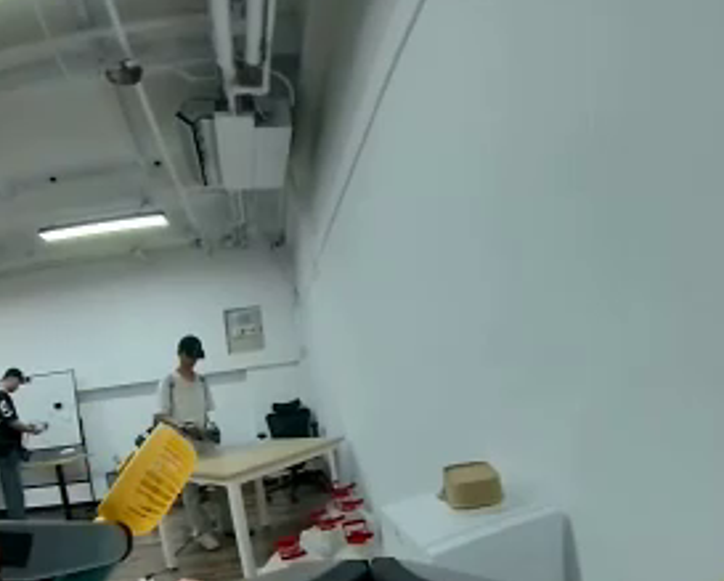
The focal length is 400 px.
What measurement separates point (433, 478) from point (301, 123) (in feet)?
9.554

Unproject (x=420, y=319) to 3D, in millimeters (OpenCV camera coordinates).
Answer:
(193, 94, 1313)

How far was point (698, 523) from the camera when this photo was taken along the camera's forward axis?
380 mm

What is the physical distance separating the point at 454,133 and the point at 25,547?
1089 mm

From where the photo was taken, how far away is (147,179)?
3.791 meters

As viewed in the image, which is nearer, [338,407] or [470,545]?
[470,545]

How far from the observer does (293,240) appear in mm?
4804

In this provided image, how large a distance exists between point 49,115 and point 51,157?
599 millimetres

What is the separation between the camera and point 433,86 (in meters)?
1.091

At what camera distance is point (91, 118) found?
287.6 cm

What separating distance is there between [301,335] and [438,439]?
3924mm

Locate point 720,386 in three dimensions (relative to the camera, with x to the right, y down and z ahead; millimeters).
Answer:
(443, 101, 382)

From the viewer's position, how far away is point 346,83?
2049 millimetres

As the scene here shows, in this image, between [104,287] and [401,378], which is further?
[104,287]

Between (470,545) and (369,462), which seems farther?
(369,462)

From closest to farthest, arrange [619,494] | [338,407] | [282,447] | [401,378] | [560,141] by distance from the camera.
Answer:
[619,494] → [560,141] → [401,378] → [282,447] → [338,407]

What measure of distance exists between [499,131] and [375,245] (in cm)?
96.7

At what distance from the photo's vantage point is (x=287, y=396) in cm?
489.1

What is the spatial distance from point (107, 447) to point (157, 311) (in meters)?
1.783

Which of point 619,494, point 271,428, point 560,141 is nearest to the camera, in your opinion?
point 619,494

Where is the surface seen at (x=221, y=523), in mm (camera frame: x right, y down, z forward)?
(-1219, 1947, 2917)

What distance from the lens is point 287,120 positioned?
269.2cm

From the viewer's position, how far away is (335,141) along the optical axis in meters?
2.368
